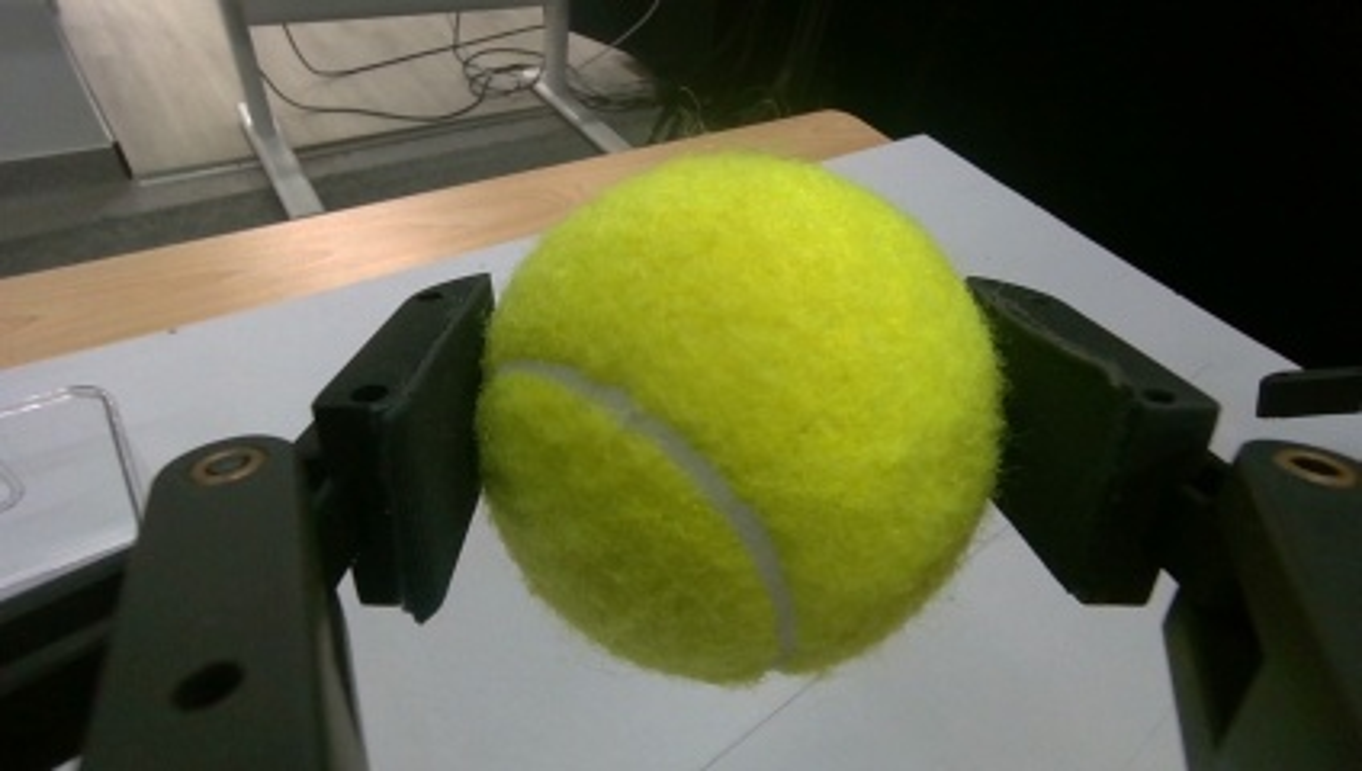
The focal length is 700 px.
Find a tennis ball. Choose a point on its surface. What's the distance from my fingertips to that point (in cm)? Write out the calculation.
Where the fingertips would meet: pixel (711, 355), depth: about 10.8 cm
Tennis ball: pixel (740, 409), depth: about 7.5 cm
Forward = object depth - fingertip depth = 7.5 - 10.8 = -3.3 cm
Right of the fingertips: about 0.2 cm
Down from the fingertips: about 0.7 cm
Total distance = sqrt(forward^2 + right^2 + down^2) = sqrt((-3.3)^2 + 0.2^2 + 0.7^2) = 3.4 cm
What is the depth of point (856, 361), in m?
0.076
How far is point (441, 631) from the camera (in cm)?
25.7
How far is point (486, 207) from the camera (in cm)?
48.7
